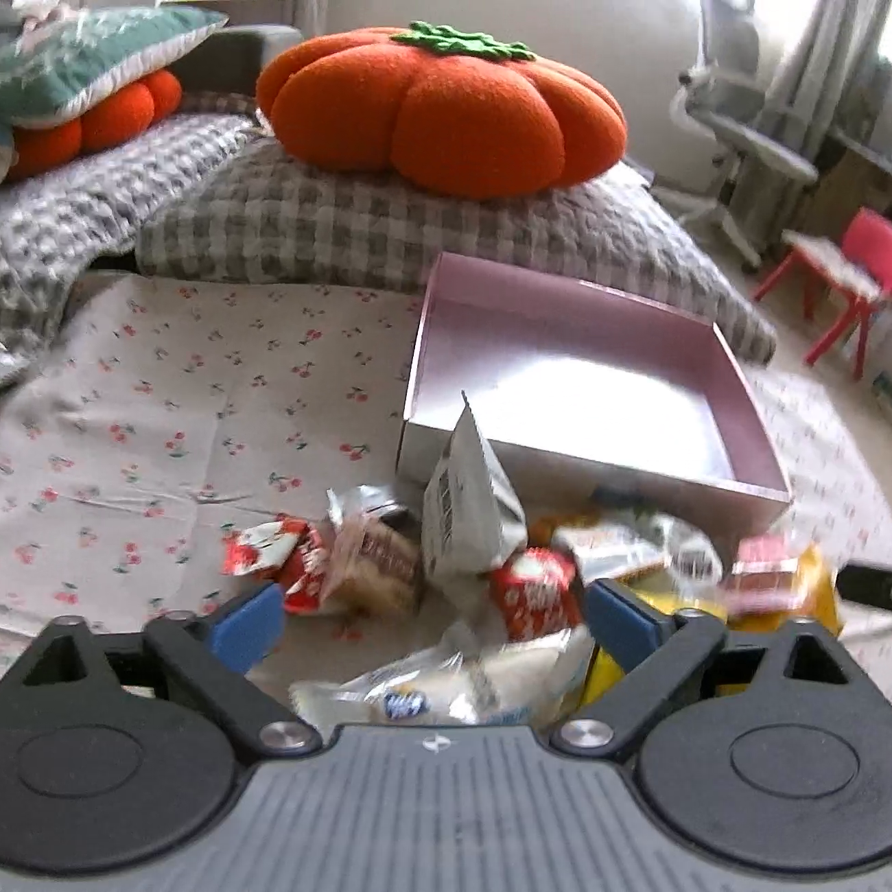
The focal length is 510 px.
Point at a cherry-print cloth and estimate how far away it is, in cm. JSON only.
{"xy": [184, 413], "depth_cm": 29.6}
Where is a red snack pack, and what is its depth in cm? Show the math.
Position in the image: (532, 587)
Endpoints: (495, 604), (574, 580)
Apparent span = sqrt((574 - 495)^2 + (604 - 580)^2) = 83 px
Actual span: about 3.6 cm
Depth = focal length * actual span / apparent span = 510 * 3.6 / 83 = 22.1 cm
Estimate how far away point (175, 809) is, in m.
0.04
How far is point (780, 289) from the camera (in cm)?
148.9
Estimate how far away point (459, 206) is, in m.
0.40
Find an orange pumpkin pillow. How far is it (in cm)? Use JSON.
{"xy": [471, 116], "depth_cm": 31.7}
